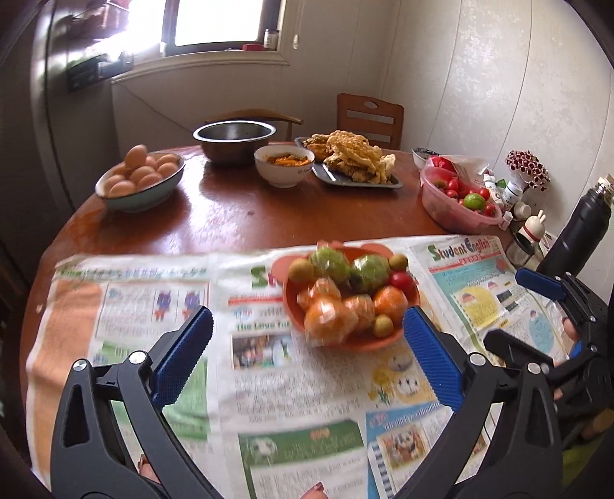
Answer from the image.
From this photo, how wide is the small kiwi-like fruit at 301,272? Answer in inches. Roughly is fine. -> 1
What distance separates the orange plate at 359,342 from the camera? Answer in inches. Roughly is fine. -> 8
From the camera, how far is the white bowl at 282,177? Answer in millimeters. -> 407
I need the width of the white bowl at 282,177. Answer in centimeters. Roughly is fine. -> 10
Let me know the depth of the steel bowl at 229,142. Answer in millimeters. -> 417
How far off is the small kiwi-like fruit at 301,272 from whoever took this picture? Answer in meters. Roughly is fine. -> 0.24
